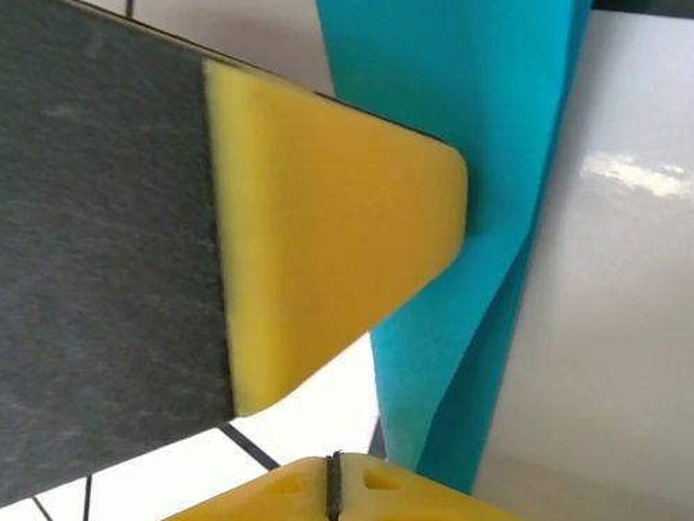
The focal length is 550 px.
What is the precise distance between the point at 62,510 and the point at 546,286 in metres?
0.201

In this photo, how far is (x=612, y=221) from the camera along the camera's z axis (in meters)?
0.075

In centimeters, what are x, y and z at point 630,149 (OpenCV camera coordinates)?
(3.7, -1.4, 7.3)

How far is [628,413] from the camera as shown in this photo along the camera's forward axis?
76mm

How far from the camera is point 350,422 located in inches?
4.21

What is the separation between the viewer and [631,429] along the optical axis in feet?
0.250

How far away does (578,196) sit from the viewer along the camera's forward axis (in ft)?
0.255

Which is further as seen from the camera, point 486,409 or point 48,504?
point 48,504

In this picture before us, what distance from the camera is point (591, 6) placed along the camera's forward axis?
0.073m

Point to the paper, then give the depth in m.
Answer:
(465, 80), 0.083 m

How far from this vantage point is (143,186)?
4.9cm

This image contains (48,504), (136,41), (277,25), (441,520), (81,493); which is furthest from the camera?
(48,504)

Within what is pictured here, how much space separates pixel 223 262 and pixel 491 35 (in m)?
0.053

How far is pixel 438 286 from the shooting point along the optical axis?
9.0cm

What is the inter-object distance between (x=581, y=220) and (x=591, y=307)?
0.012 metres

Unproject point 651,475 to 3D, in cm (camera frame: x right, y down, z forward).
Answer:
(4.1, 2.9, 7.5)

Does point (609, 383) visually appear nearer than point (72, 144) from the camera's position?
No
